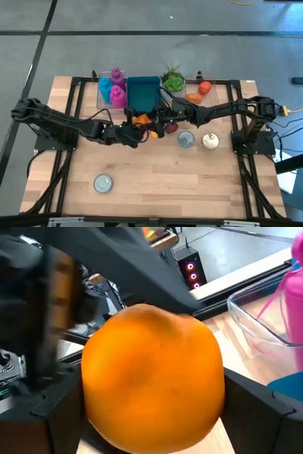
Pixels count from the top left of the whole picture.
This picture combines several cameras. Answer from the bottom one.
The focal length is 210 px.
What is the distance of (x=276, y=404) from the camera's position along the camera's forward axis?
69 millimetres

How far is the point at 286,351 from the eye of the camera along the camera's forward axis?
0.772ft

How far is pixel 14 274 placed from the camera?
9.8cm

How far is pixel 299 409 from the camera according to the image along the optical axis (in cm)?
6.6

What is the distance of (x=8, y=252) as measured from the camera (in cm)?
9.5

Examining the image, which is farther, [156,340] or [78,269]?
[78,269]

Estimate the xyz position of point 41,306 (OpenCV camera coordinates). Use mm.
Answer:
(-62, -19, 109)

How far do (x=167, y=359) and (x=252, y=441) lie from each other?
0.043m

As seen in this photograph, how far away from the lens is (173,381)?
8.7cm

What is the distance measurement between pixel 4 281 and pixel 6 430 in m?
0.085

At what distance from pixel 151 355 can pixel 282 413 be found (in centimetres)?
4.7

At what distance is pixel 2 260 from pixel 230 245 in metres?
3.766

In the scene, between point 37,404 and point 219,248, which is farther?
point 219,248

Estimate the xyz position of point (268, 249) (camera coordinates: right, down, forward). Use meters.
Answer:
(1.417, -1.110, 2.616)

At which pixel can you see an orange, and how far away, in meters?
[152, 378], 0.087 meters

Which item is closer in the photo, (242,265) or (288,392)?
(288,392)

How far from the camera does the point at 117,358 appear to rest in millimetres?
85

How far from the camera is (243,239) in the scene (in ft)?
10.766
